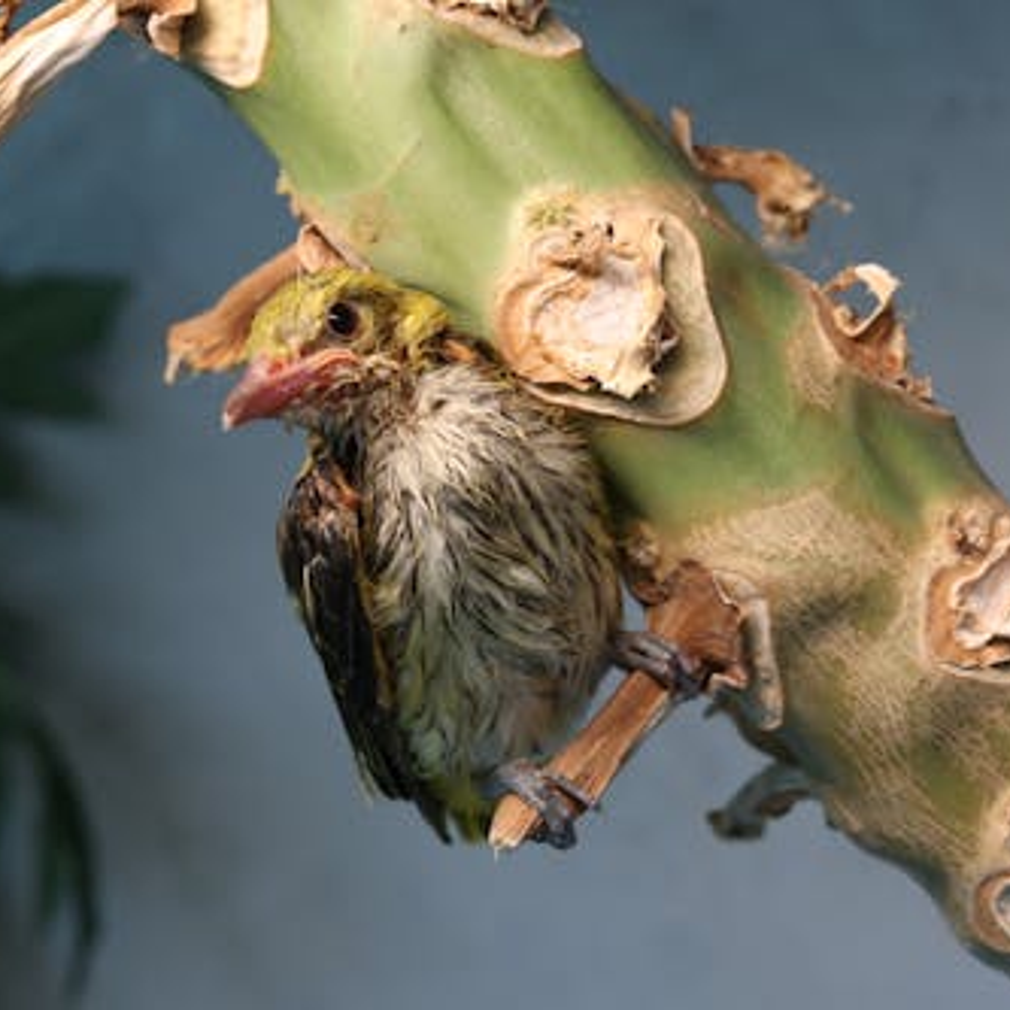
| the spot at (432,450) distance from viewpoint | 0.459 m |
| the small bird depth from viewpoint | 0.470 m |
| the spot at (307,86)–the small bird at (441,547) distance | 0.089 m |
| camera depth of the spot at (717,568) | 0.431 m |
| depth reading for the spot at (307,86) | 0.420 m |
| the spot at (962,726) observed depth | 0.434 m |
